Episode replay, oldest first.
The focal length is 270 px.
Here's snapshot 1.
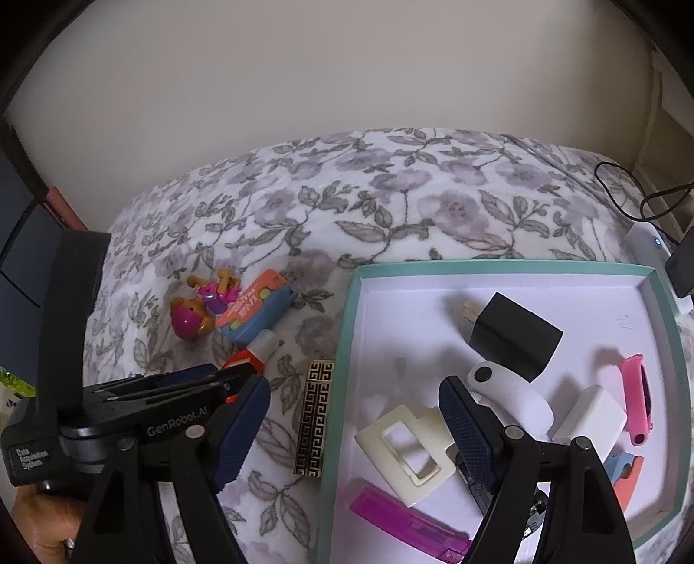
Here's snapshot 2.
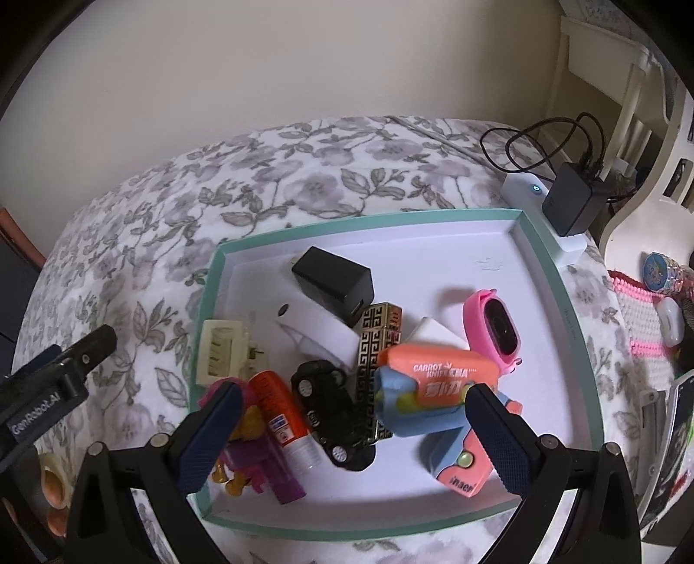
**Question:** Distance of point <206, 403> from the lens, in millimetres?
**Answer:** Roughly 83 millimeters.

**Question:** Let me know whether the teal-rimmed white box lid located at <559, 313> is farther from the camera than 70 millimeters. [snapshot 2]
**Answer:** Yes

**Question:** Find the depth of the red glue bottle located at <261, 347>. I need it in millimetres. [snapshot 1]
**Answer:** 194 millimeters or so.

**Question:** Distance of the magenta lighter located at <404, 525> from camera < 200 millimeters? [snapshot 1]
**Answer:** Yes

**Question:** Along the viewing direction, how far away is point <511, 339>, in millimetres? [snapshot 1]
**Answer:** Maybe 125 millimeters.

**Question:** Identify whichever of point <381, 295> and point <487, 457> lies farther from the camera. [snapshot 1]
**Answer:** Farther: point <381, 295>

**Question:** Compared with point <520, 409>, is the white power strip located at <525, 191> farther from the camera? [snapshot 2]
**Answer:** Yes

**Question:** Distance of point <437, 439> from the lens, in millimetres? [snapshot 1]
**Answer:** It's about 122 millimeters away.

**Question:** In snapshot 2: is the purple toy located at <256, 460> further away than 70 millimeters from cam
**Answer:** Yes

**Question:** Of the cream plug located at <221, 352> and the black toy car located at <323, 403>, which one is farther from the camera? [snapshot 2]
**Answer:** The cream plug is deeper.

